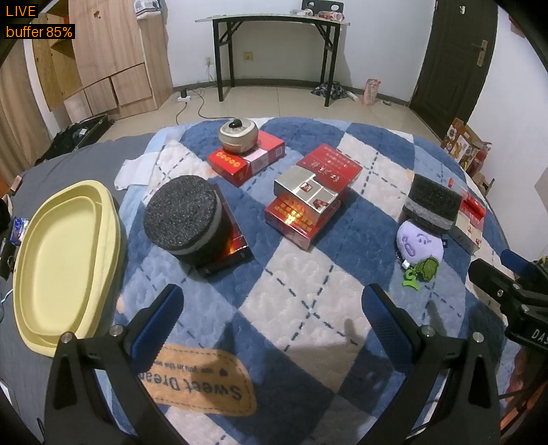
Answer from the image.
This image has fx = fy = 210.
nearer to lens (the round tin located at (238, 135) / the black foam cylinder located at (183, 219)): the black foam cylinder
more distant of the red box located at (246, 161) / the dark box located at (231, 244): the red box
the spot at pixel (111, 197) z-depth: 219 mm
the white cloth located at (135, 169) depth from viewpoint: 268 mm
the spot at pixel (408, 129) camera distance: 1332 mm
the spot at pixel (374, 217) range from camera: 227 mm
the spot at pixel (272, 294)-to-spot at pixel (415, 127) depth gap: 1189 mm
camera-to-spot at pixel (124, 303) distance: 174 mm
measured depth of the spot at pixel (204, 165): 265 mm
